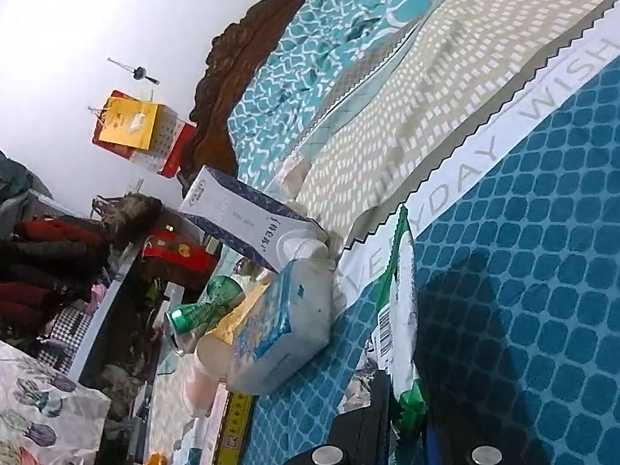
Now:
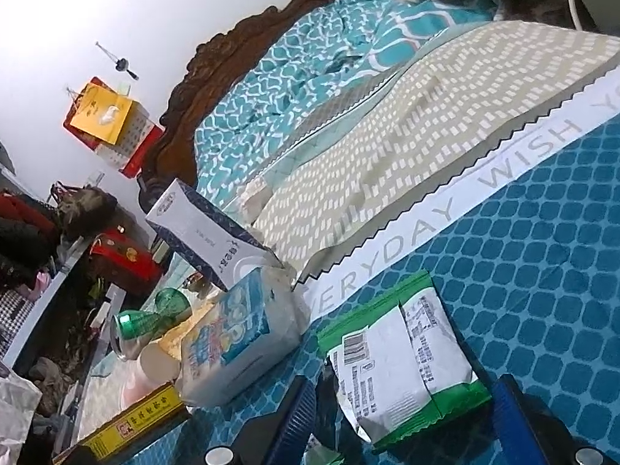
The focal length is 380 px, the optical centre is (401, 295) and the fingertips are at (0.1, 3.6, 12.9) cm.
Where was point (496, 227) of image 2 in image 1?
[546, 160]
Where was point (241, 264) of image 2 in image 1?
[283, 239]
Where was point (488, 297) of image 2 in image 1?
[548, 237]
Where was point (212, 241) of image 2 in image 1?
[251, 221]
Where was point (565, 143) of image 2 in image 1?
[605, 62]
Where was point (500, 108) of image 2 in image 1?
[529, 39]
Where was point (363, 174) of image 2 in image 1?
[399, 128]
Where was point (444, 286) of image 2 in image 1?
[498, 231]
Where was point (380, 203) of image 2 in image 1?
[419, 154]
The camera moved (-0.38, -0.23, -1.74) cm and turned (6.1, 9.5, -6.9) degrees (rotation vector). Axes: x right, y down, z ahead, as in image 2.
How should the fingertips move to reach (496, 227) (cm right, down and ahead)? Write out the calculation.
Match in image 1: (546, 160)
Lens distortion: too large to triangulate
Depth ≈ 17.7 cm
Right of the camera ≈ 4.6 cm
Down from the camera ≈ -3.3 cm
From the fingertips = (right, down, depth) - fingertips = (4.6, -3.3, 17.7) - (0.1, 3.6, 12.9) = (4.5, -6.9, 4.8) cm
If I closed now, would that point be between the fingertips? no
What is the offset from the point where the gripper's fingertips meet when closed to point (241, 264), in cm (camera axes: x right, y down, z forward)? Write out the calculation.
Match in image 1: (283, 239)
Lens distortion: too large to triangulate
Depth ≈ 27.0 cm
Right of the camera ≈ -12.2 cm
Down from the camera ≈ -2.4 cm
From the fingertips = (right, down, depth) - fingertips = (-12.2, -2.4, 27.0) - (0.1, 3.6, 12.9) = (-12.3, -6.0, 14.1) cm
If I closed now, would that point be between the fingertips? no
